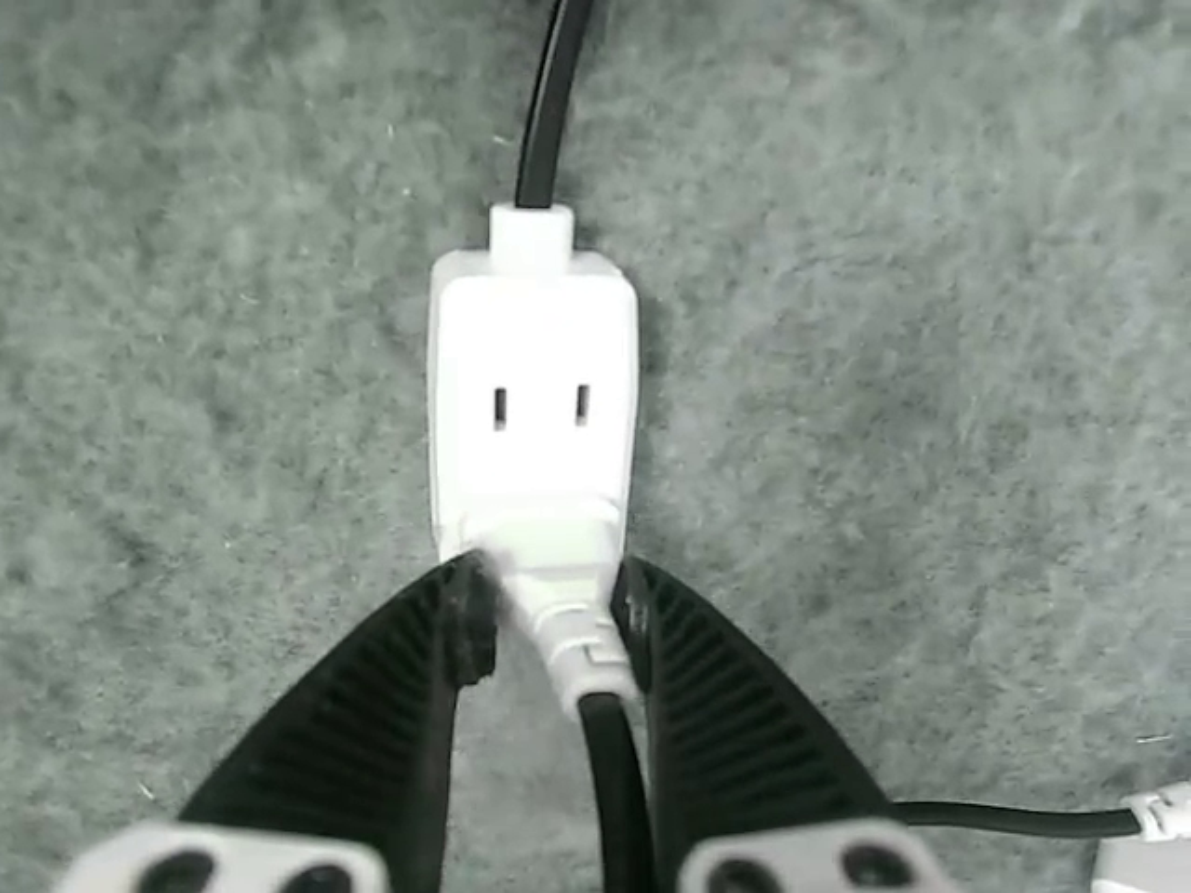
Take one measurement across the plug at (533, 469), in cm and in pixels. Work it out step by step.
True span ~ 6.2 cm
Edge pixels: (533, 211), (533, 639)
Span in the image = 639 - 211 = 428 px
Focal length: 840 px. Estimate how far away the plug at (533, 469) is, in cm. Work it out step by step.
Depth = focal length * true span / span in the image = 840 * 6.2 / 428 = 12.2 cm
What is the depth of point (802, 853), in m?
0.08
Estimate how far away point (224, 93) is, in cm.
11.6
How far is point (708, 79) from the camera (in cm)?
12.5
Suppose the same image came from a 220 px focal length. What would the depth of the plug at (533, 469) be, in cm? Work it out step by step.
Depth = focal length * true span / span in the image = 220 * 6.2 / 428 = 3.2 cm
